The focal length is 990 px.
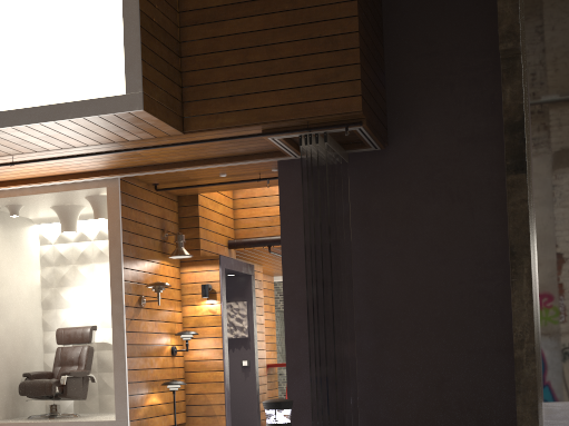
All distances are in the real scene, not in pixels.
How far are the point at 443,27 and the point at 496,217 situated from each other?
1900 millimetres

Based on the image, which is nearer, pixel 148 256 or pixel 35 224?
pixel 148 256

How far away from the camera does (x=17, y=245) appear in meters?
11.8

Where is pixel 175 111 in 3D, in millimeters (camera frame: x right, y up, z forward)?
(-952, 873, 8733)

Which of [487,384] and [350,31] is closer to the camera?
[350,31]

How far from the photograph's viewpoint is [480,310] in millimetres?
9385

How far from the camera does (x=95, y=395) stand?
1193 cm

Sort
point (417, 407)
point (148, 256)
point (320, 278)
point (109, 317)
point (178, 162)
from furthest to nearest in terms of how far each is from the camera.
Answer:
point (109, 317) > point (148, 256) > point (178, 162) > point (417, 407) > point (320, 278)

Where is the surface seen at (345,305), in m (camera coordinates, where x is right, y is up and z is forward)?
(0.56, -0.85, 9.08)

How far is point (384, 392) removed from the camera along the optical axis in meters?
9.51

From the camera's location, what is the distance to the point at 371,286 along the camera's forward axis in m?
9.69

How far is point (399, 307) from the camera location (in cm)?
959

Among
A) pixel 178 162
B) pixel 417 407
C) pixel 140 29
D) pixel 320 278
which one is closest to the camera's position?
pixel 140 29

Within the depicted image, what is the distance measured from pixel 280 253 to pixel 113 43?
4642mm

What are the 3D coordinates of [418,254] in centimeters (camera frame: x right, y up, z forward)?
(128, -40, 961)

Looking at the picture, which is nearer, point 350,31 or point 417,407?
point 350,31

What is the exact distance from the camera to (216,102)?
8834 mm

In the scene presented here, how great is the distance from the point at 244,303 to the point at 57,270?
2467 mm

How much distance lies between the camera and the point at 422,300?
9.54 metres

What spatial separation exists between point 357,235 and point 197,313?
282 cm

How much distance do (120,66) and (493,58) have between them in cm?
360

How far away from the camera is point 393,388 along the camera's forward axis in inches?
374

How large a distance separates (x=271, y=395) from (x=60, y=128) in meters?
9.31
